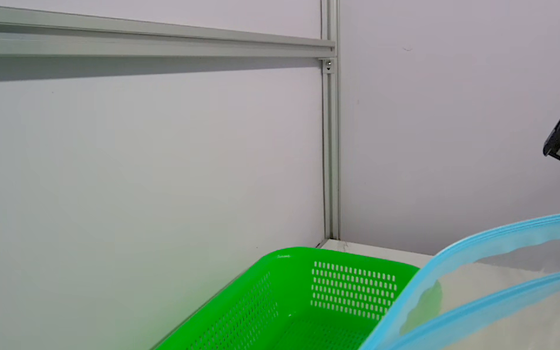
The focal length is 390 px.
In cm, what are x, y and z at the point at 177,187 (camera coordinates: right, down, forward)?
(-11.9, 1.6, 49.6)

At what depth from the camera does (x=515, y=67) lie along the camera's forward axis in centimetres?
70.3

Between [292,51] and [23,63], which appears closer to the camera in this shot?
[23,63]

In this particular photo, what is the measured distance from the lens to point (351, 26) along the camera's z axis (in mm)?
829

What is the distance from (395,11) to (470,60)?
0.17 metres

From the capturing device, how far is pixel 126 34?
0.40 m

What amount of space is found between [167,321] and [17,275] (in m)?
0.19

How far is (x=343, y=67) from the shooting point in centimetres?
85.5

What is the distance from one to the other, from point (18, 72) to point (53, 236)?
0.414 feet

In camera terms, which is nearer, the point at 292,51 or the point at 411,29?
the point at 292,51

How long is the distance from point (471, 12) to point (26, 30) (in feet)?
2.27

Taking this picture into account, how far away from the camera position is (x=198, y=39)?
1.596ft

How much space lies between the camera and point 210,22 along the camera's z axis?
0.53 metres

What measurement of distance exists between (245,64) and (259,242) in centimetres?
26.5

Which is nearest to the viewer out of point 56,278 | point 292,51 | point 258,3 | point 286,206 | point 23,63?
point 23,63

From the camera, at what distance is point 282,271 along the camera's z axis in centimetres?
60.2

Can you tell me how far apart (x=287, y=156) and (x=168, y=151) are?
0.960 ft

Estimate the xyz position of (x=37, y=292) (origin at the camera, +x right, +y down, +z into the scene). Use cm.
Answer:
(-20.3, 9.5, 35.9)

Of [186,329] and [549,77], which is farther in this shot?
[549,77]

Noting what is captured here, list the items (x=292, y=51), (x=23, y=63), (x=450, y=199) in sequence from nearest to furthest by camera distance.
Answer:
1. (x=23, y=63)
2. (x=292, y=51)
3. (x=450, y=199)

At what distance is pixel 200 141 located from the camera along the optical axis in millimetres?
529

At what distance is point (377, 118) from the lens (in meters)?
0.84

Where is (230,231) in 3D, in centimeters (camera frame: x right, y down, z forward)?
(-6.9, 8.1, 59.7)
